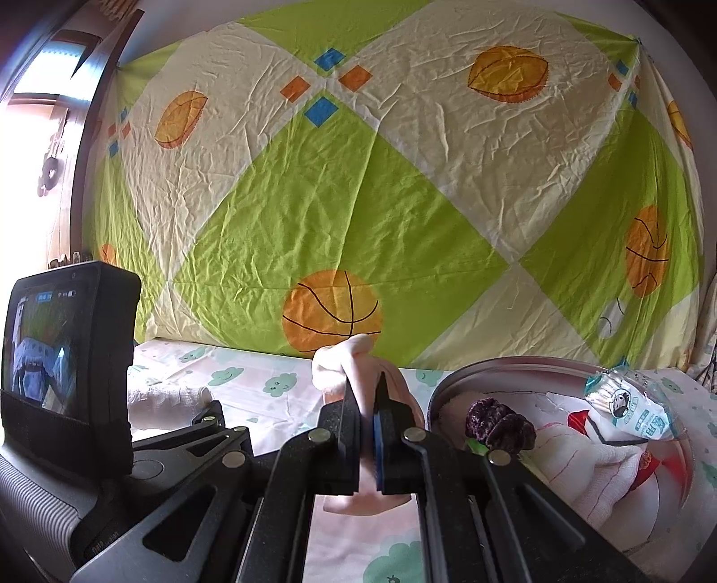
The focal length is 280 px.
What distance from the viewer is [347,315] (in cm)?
38.0

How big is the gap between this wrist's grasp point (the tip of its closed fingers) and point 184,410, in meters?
0.13

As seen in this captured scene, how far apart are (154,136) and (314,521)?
66.1 cm

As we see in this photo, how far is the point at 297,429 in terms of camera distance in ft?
0.89

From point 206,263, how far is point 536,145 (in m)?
0.52

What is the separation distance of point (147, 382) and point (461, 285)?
0.48m

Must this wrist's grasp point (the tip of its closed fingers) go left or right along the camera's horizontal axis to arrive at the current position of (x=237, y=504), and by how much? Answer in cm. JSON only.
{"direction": "left", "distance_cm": 3.3}

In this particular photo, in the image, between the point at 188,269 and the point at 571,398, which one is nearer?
the point at 571,398

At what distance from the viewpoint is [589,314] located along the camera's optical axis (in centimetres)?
32.7

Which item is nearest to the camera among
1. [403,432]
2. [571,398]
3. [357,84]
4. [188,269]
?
[403,432]

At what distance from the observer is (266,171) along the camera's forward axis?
0.34 metres

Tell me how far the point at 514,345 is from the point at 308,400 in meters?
0.31

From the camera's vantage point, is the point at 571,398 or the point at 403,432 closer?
the point at 403,432

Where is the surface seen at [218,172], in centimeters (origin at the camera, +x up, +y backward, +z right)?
(21.3, -35.0, -22.5)

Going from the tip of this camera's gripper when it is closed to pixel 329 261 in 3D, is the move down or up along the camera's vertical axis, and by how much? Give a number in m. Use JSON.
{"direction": "up", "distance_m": 0.098}

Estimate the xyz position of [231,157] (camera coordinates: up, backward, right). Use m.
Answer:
(0.232, -0.341, -0.200)

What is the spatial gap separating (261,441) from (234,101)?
487mm

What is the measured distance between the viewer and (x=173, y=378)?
348mm

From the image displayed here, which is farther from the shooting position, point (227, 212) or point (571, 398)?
point (227, 212)

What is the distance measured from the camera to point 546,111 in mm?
247

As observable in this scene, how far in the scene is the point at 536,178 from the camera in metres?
0.28

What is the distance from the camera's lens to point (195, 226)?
380mm

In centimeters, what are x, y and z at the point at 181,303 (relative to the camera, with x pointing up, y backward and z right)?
(0.9, -43.0, -33.2)

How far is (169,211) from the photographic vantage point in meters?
0.38

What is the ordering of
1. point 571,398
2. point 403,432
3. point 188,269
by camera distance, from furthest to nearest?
point 188,269 → point 571,398 → point 403,432

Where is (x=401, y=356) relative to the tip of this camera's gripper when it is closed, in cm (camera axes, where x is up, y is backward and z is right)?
(-3.4, -27.6, 5.8)

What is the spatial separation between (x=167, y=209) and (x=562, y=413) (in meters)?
0.68
